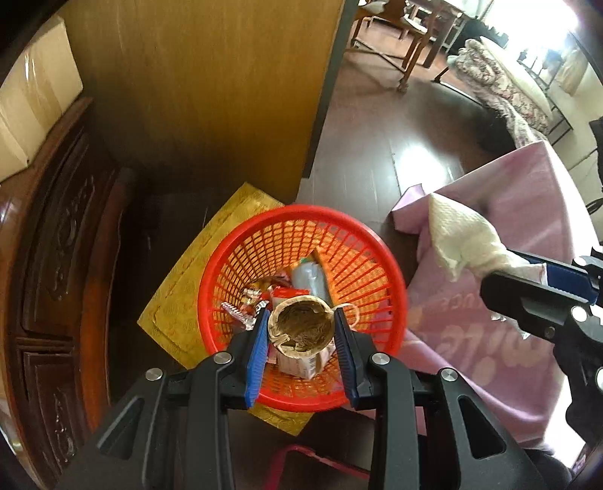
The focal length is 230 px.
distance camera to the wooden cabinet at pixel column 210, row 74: 26.8 centimetres
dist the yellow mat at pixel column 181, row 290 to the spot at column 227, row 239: 21.9 centimetres
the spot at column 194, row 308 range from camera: 37.3 centimetres
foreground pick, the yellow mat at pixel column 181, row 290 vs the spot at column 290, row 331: The spot at column 290, row 331
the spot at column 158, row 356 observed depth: 46.7 centimetres
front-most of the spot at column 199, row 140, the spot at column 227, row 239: The spot at column 227, row 239
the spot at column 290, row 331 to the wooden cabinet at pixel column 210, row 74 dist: 39.2 centimetres
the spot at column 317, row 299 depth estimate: 11.9 centimetres
